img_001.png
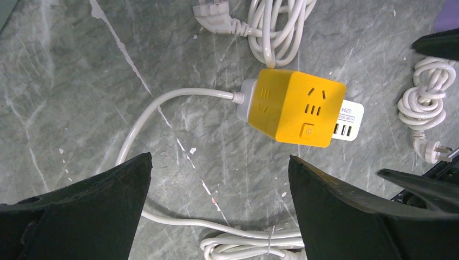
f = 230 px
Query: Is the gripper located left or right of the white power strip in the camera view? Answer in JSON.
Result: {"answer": "left"}
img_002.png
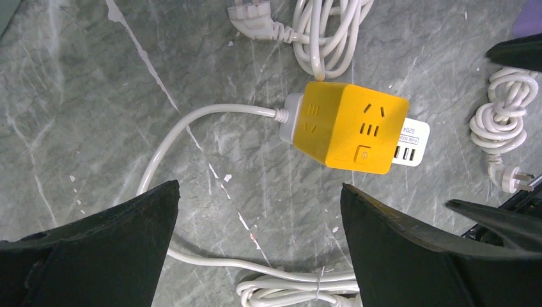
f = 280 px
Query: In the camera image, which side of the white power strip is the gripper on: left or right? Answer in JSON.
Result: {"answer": "left"}
